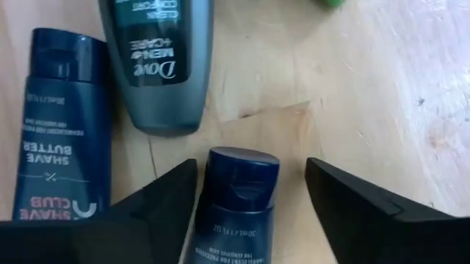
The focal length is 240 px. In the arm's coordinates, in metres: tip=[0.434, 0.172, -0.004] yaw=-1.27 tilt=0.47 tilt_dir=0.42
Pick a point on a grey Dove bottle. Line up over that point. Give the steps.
Grey Dove bottle: pixel (158, 59)
Spot straight below the gripper: (257, 171)
Gap right in the picture ≈ -0.036 m
Gap up in the picture ≈ 0.043 m
Picture right, in the arm's axes = (cos(yaw), sin(yaw)) = (cos(-1.27), sin(-1.27)) = (0.296, -0.955)
Picture up, in the arm's axes = (-sin(yaw), cos(yaw)) = (0.955, 0.296)
Move = gap right × picture right + gap up × picture up = -0.036 × (0.296, -0.955) + 0.043 × (0.955, 0.296) = (0.030, 0.047) m
Target = tip + move = (0.434, 0.172) + (0.030, 0.047) = (0.464, 0.219) m
Distance to move = √(0.030² + 0.047²) = 0.056 m
Lined up already (within 0.02 m)? 0.056 ≥ 0.02, so no
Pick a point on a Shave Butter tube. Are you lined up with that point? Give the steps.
Shave Butter tube: pixel (62, 125)
Spot straight below the gripper: (257, 171)
Gap right in the picture ≈ -0.076 m
Gap up in the picture ≈ 0.019 m
Picture right, in the arm's axes = (cos(yaw), sin(yaw)) = (cos(-1.27), sin(-1.27)) = (0.296, -0.955)
Picture up, in the arm's axes = (-sin(yaw), cos(yaw)) = (0.955, 0.296)
Move = gap right × picture right + gap up × picture up = -0.076 × (0.296, -0.955) + 0.019 × (0.955, 0.296) = (-0.004, 0.078) m
Target = tip + move = (0.434, 0.172) + (-0.004, 0.078) = (0.430, 0.250) m
Distance to move = √((-0.004)² + 0.078²) = 0.078 m
Lined up (within 0.02 m)? 0.078 ≥ 0.02, so no
